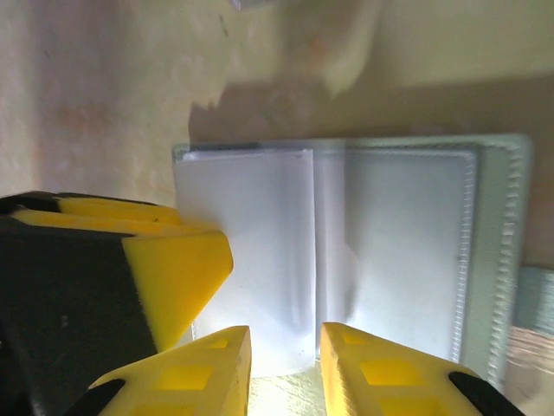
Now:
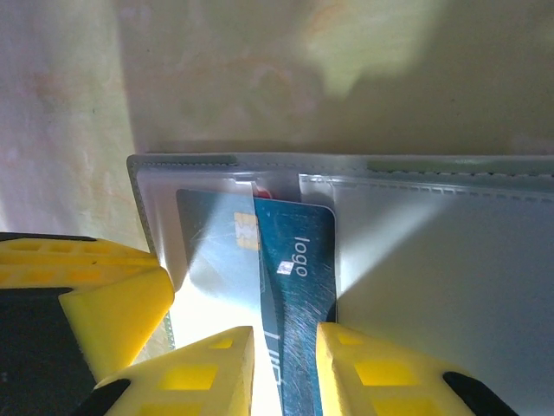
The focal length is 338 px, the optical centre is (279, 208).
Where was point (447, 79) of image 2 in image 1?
[379, 96]
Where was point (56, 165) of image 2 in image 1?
[106, 169]
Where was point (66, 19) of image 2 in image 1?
[135, 62]
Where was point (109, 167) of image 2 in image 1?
[156, 167]
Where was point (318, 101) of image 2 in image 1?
[310, 111]
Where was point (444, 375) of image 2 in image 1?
on the gripper
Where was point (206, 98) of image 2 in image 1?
[238, 112]
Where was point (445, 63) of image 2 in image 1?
[377, 88]
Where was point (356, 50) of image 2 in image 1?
[331, 82]
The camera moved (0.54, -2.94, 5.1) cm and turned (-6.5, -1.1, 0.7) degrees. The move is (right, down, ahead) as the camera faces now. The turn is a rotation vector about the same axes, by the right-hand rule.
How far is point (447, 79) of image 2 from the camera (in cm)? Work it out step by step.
Match in image 1: (379, 96)
Lens distortion: small
Corrected for the turn = (379, 96) rotated by (6.5, 1.1, -0.7) degrees = (389, 49)
Shift in x = 389 - 447 = -58 px
Pixels from centre = 389 - 279 = 110 px
Depth = (focal length * move right - pixels from centre * move ahead) / shift = (338 * 0.54 - 110 * 5.1) / (-58) = (182.52 - 561) / (-58) = -378.48 / (-58) = 6.5 cm
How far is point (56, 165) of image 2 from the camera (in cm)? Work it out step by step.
Match in image 1: (106, 169)
Lens distortion: small
Corrected for the turn = (106, 169) rotated by (6.5, 1.1, -0.7) degrees = (110, 132)
Shift in x = 110 - 56 = 54 px
Pixels from centre = 110 - 279 = -169 px
Depth = (focal length * move right - pixels from centre * move ahead) / shift = (338 * 0.54 - (-169) * 5.1) / 54 = (182.52 - (-861.9)) / 54 = 1044.42 / 54 = 19.3 cm
